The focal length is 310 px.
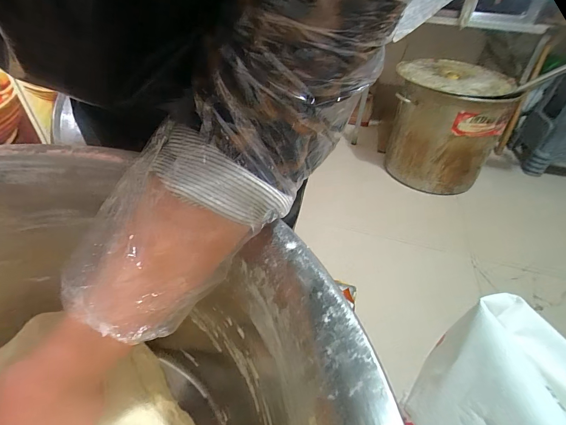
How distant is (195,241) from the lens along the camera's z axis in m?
0.196

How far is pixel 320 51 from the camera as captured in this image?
0.167 metres

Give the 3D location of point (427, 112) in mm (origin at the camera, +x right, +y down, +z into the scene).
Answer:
(690, -479, 1504)

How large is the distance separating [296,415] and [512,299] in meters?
0.363

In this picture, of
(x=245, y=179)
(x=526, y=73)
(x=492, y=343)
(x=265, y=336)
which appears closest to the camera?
(x=245, y=179)

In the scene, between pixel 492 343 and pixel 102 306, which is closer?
pixel 102 306

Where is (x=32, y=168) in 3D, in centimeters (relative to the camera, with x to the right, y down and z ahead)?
(-26.3, -4.7, 33.0)

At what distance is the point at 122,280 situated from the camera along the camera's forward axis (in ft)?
0.645

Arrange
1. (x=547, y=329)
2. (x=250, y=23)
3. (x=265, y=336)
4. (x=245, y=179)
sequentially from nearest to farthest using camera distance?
(x=250, y=23) < (x=245, y=179) < (x=265, y=336) < (x=547, y=329)

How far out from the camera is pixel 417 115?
5.062 ft

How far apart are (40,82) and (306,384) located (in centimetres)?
23.5

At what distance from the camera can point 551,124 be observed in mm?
1796

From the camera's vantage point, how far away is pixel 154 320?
211 millimetres

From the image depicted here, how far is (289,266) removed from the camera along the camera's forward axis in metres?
0.224

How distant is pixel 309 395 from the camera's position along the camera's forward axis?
17.8 cm

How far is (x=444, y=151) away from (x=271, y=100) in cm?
151.8

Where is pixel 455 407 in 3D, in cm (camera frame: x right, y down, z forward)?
(16.4, 18.5, 29.8)

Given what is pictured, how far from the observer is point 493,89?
1396 mm

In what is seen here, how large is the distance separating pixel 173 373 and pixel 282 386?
0.284 meters

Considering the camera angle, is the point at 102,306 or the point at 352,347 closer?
the point at 352,347

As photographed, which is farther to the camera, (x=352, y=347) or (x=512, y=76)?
(x=512, y=76)

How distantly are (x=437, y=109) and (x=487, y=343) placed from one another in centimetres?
138.5

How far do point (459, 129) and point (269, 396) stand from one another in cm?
152.7
